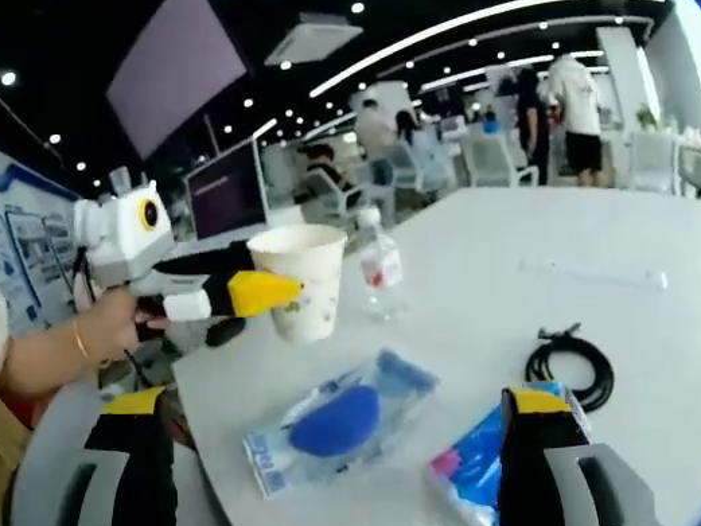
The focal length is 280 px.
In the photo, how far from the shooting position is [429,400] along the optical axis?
0.904 ft

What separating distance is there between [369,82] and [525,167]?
3.765 m

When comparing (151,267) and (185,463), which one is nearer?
(151,267)

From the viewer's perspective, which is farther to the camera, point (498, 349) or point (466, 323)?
point (466, 323)

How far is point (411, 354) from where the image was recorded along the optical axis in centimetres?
35.4

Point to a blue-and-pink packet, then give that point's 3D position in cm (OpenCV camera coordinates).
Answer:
[481,462], at (11.3, 16.6, 17.9)

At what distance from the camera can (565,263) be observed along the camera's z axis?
1.325ft

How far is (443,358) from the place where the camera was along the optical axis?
12.86 inches

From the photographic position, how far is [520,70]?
1.770 meters

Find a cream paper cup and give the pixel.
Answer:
(303, 277)

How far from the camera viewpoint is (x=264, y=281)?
0.180 m

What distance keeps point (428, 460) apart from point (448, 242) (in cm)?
51.6

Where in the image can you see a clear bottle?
(378, 267)

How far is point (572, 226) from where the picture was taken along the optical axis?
50.9cm

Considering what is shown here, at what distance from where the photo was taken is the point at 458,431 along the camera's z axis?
0.227 m

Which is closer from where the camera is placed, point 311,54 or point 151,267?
point 151,267

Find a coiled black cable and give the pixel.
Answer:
(571, 357)

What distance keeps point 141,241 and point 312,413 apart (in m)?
0.251

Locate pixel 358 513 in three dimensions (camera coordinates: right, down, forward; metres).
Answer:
(0.011, 0.213, 0.173)

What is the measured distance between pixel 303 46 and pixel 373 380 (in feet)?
11.318

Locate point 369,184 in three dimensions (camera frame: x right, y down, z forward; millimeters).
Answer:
(201, -815, 2906)
